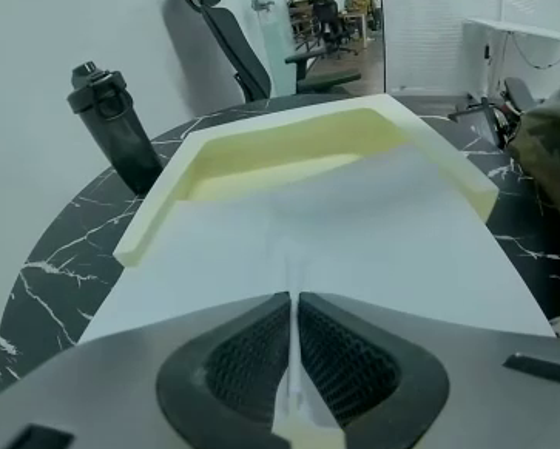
> Please report how much more distance separates the camera from point x=411, y=87 than from point x=94, y=222.
(A) 194 mm
(B) 381 mm
(C) 1464 mm
(D) 747 mm
C
> Work out how much farther point x=468, y=59 lies from the camera than point x=168, y=218 does.
(A) 1191 mm
(B) 175 mm
(C) 331 mm
(D) 628 mm
A
> Need the closer of point x=403, y=5 and point x=236, y=16 to the camera.
(A) point x=236, y=16
(B) point x=403, y=5
A
> How far from the camera would you say point x=122, y=13 is?
(A) 1099 mm
(B) 239 mm
(C) 513 mm
(D) 112 mm
C
> distance from point x=403, y=5 to point x=236, y=16?
(A) 711 mm
(B) 1527 mm
B
